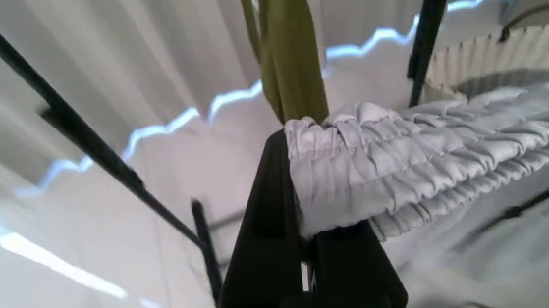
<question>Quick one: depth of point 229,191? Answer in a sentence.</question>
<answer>The distance from the camera to point 229,191 is 1.20 meters.</answer>
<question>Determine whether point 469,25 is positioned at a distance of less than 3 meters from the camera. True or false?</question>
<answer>true</answer>
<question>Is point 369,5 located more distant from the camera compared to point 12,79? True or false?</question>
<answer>true</answer>
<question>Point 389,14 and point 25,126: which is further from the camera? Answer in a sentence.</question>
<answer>Depth comparison of point 389,14 and point 25,126: the farther is point 389,14.</answer>
